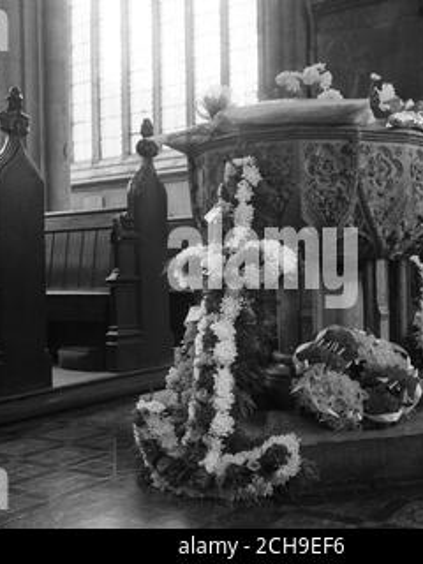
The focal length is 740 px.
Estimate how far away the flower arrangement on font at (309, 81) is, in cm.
351.0
